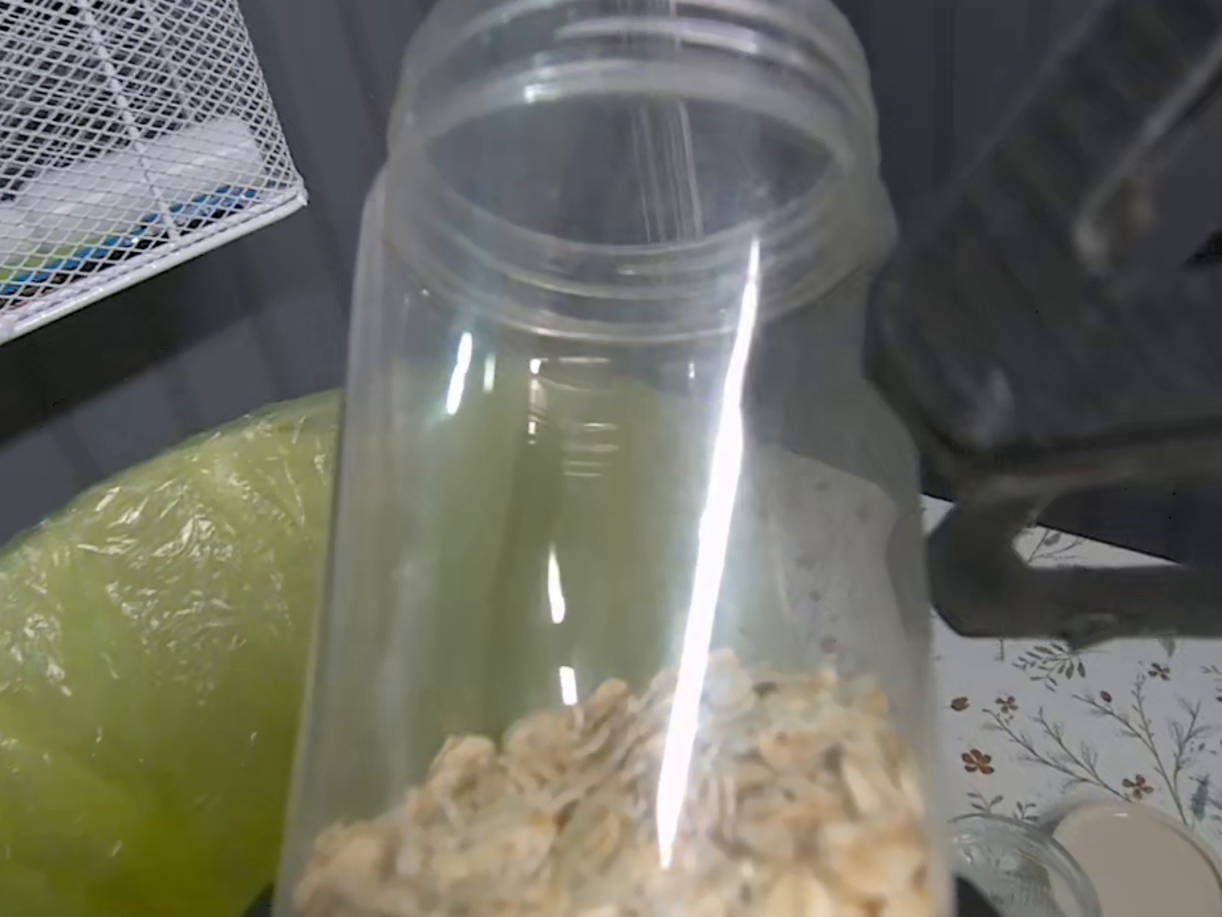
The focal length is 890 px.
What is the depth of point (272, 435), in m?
0.353
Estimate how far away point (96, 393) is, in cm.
44.8
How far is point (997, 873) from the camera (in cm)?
43.8
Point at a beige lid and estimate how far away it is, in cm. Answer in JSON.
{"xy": [1156, 872], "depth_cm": 42.7}
